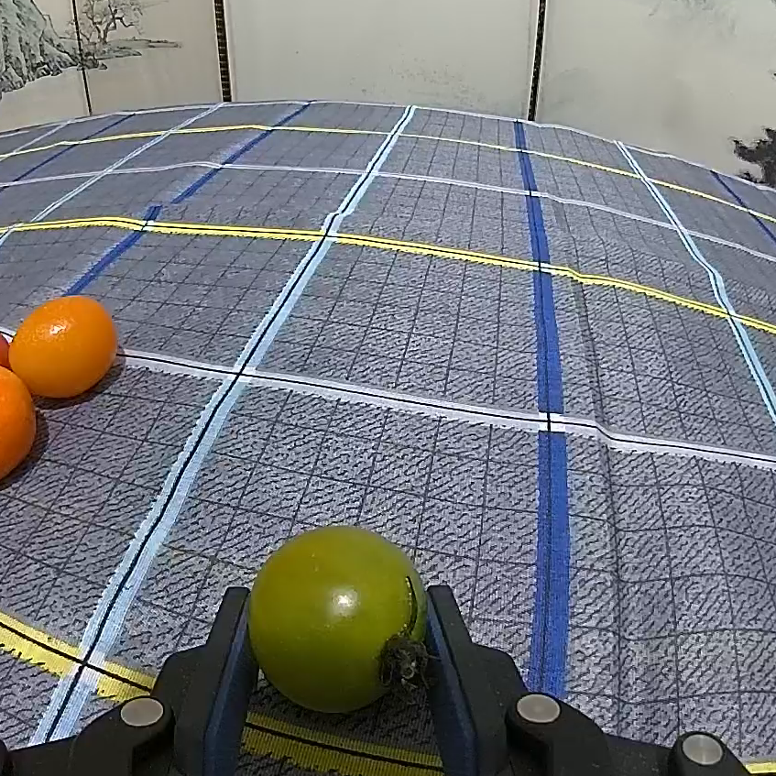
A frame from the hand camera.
Input: Which direction of camera yaw, right or left, would take the blue-grey checked cloth at (523, 388) farther from the middle of the image?
Output: left
Input: For someone behind the camera facing the same way, is the blue-grey checked cloth at (523, 388) on their left-hand side?
Output: no
